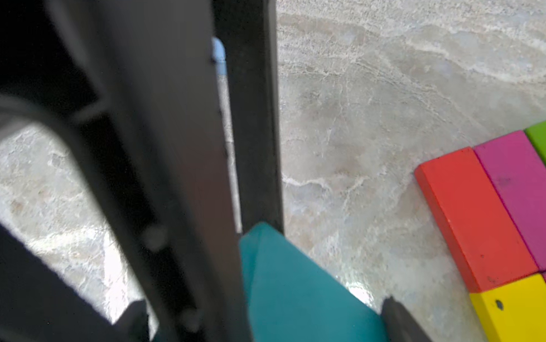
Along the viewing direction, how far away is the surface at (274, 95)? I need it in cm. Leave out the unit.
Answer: 8.2
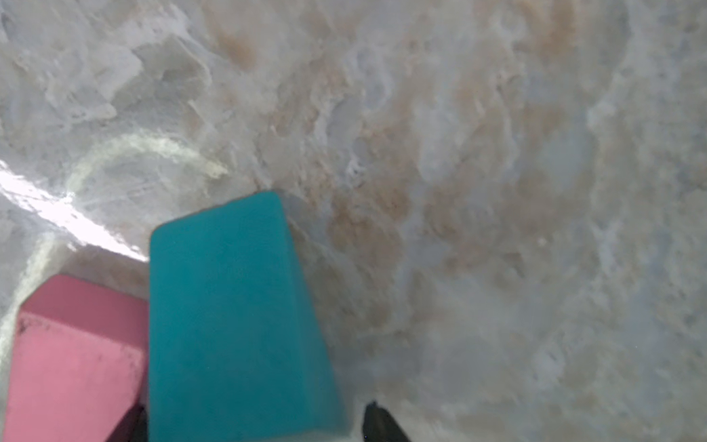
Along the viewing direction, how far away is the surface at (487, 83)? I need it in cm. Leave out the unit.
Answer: 9.1
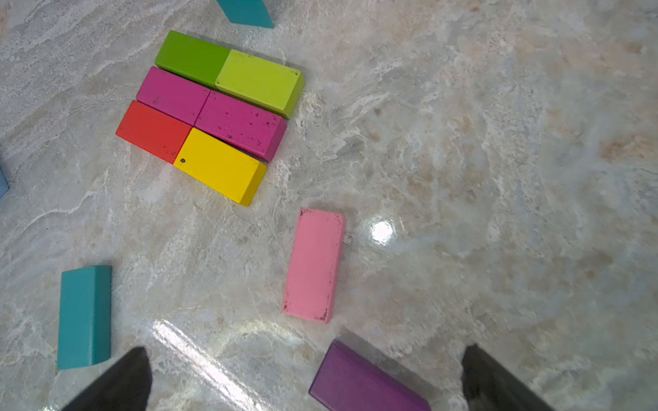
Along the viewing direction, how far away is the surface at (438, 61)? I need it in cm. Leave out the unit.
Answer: 21.7
